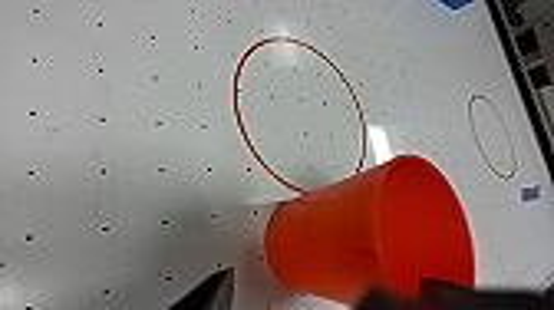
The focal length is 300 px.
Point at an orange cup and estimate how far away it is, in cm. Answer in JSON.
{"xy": [370, 232], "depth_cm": 10.6}
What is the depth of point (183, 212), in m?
0.150
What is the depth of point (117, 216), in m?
0.134
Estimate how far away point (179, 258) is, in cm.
14.3
